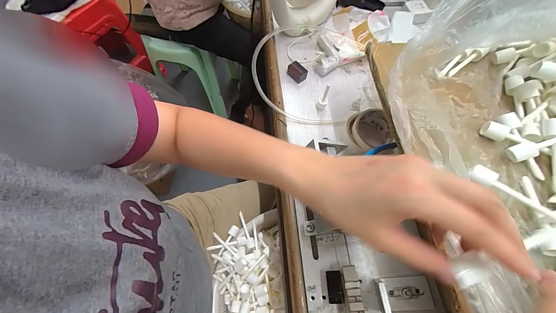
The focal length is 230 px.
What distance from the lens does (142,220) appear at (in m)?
0.224

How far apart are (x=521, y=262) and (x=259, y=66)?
0.570m

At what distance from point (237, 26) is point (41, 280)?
928 mm

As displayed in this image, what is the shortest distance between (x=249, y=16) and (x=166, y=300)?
2.990 ft

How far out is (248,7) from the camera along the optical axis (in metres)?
0.869

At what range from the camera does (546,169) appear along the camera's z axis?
0.885ft

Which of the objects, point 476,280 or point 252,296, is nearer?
point 476,280

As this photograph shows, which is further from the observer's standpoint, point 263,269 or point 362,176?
point 263,269

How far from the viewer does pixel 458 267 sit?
160 millimetres

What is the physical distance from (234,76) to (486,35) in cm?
138.6

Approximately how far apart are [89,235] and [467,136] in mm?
391

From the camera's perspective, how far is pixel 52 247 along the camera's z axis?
15.1 centimetres

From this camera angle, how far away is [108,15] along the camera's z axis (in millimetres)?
1037

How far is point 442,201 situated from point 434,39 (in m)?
0.253

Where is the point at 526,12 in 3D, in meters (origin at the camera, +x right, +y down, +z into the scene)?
(0.291, -0.168, 0.274)

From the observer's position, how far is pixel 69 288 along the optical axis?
16.2 centimetres

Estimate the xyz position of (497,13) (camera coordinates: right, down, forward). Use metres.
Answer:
(0.259, -0.168, 0.276)

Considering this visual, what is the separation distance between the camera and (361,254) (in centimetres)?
31.9

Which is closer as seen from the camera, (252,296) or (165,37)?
(252,296)

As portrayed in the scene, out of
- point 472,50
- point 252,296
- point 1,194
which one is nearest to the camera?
point 1,194

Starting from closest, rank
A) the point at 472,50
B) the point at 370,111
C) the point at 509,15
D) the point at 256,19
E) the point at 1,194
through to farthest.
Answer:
the point at 1,194
the point at 509,15
the point at 472,50
the point at 370,111
the point at 256,19

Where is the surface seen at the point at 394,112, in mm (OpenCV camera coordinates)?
(124, -47, 249)

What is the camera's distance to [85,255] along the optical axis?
16.7 centimetres
